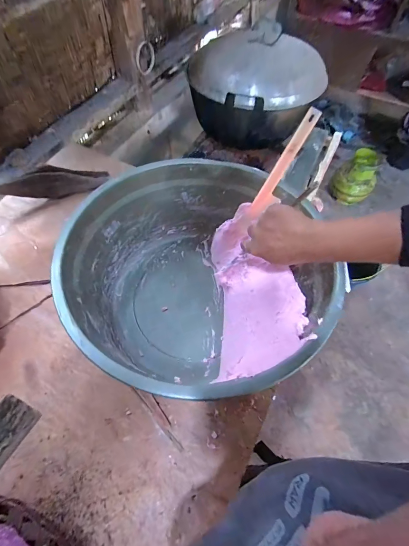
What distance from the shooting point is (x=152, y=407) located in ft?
1.449

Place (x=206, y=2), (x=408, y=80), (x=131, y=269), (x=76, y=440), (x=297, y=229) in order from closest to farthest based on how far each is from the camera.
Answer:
(x=297, y=229) → (x=76, y=440) → (x=131, y=269) → (x=206, y=2) → (x=408, y=80)

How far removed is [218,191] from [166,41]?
89.1 centimetres

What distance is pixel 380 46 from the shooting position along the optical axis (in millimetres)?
1647

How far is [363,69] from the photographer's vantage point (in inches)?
59.83

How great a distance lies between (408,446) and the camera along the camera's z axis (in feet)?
3.668

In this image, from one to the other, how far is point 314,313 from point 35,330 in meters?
0.481

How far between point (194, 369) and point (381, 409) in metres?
1.143

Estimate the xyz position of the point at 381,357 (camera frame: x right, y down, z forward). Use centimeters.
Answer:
(84.2, 41.0, 137.3)

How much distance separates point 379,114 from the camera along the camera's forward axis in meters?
1.894

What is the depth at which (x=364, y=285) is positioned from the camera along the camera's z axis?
142.4 cm

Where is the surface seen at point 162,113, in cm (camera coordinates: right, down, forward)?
(-16.4, -60.7, 109.6)

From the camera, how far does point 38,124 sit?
0.799m

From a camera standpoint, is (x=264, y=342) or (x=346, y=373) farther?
(x=346, y=373)

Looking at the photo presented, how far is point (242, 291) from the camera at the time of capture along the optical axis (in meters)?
0.506

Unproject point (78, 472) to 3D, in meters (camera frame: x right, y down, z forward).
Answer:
(-0.186, 0.293, 0.390)

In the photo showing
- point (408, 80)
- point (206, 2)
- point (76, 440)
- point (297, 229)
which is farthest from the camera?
point (408, 80)

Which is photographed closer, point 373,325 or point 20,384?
point 20,384

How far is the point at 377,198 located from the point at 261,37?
4.253 ft

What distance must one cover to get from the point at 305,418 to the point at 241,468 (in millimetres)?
940

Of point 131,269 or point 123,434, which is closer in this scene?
point 123,434

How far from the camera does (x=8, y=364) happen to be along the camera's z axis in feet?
1.531

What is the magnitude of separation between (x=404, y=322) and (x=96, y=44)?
1.695 m
